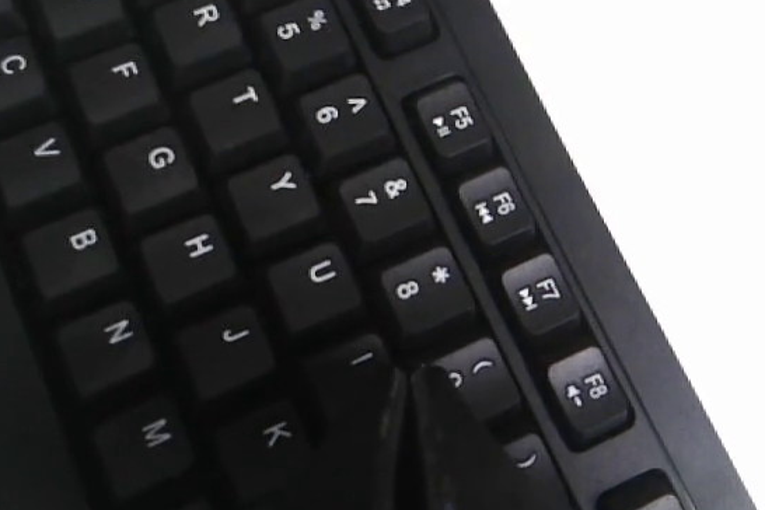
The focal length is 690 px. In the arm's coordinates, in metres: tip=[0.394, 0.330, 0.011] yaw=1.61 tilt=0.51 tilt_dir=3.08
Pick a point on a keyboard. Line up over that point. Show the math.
Keyboard: pixel (257, 182)
Spot straight below the gripper: (405, 451)
Error right in the image ≈ -0.029 m
Error up in the image ≈ 0.049 m
Image right, in the arm's axes = (cos(yaw), sin(yaw)) = (cos(1.61), sin(1.61)) = (-0.039, 0.999)
Image up, in the arm's axes = (-sin(yaw), cos(yaw)) = (-0.999, -0.039)
Move = error right × image right + error up × image up = -0.029 × (-0.039, 0.999) + 0.049 × (-0.999, -0.039) = (-0.048, -0.031) m
New position = tip + move = (0.394, 0.330) + (-0.048, -0.031) = (0.346, 0.299) m
Length of the move = √((-0.048)² + (-0.031)²) = 0.057 m
Lined up before moving (within 0.02 m)? 0.057 ≥ 0.02, so no
